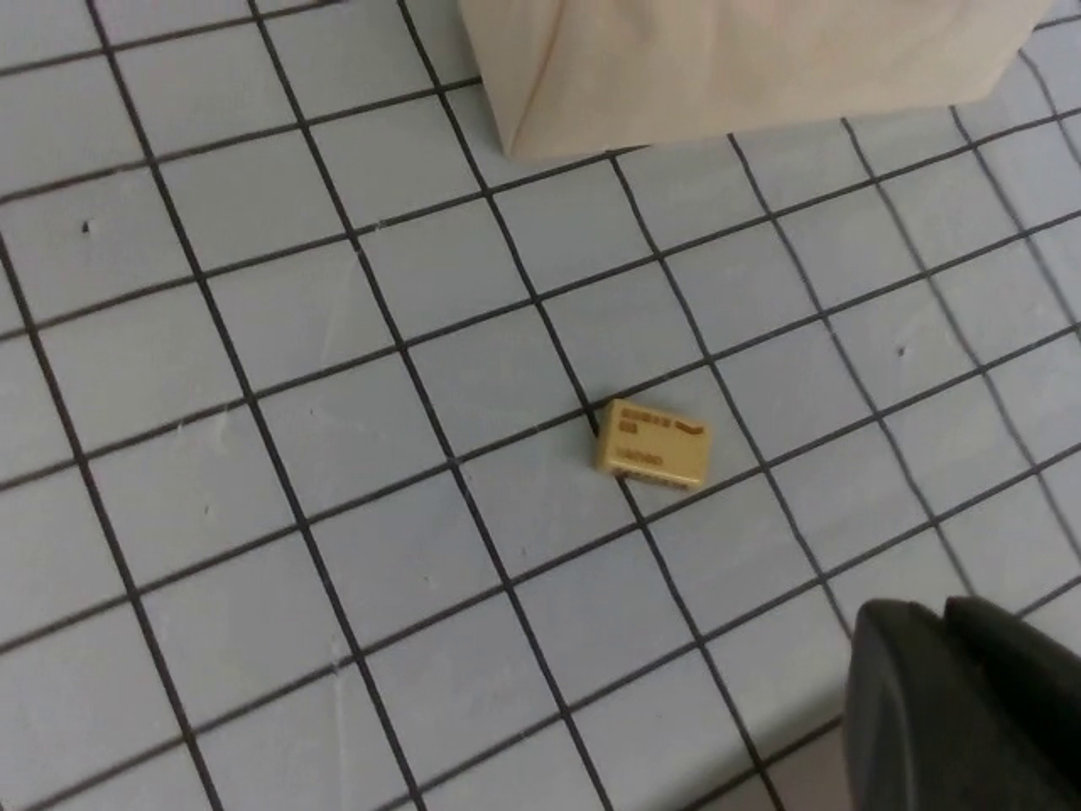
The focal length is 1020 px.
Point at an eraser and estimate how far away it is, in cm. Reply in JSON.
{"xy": [656, 443], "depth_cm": 32.7}
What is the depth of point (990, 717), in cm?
8.5
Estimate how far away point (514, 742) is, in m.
0.300
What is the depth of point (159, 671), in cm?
28.3
